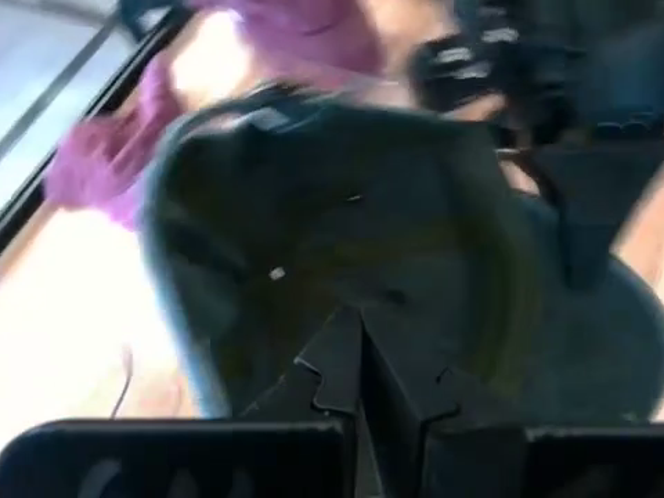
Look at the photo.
<question>Estimate depth: the surface at (x=388, y=468). A rough figure will do.</question>
<answer>Roughly 79 mm from the viewpoint.</answer>
<question>Tell me how far into the scene the surface at (x=134, y=187) sits, measured from the camera. A rough figure will do.</question>
<answer>Its depth is about 445 mm.</answer>
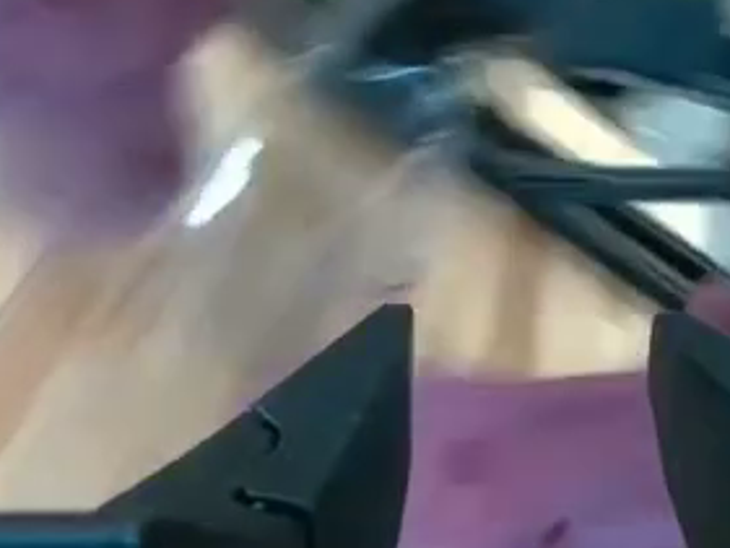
<question>Estimate depth: the surface at (x=268, y=505). A rough figure will do.</question>
<answer>Roughly 61 mm from the viewpoint.</answer>
<question>Tell me how far into the scene the surface at (x=203, y=473) sits, measured from the camera. A rough figure will do.</question>
<answer>Its depth is about 66 mm.</answer>
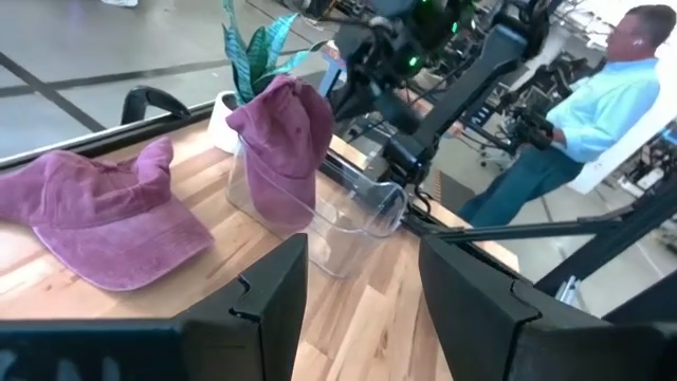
<question>Estimate depth: the surface at (x=120, y=188). A rough figure will do.</question>
<answer>Roughly 389 mm from the viewpoint.</answer>
<question>Tell me how far into the scene the surface at (x=93, y=64) sits, measured from the camera. A rough figure will do.</question>
<answer>Its depth is about 2236 mm.</answer>
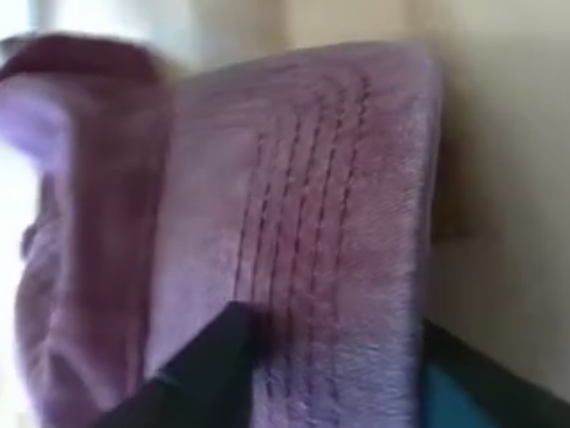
<question>Estimate depth: the surface at (x=427, y=174). A rough figure will do.</question>
<answer>Roughly 99 mm from the viewpoint.</answer>
<question>Tell me how far into the scene the surface at (x=336, y=18) sits, measured from the camera. A rough figure will do.</question>
<answer>Its depth is about 164 mm.</answer>
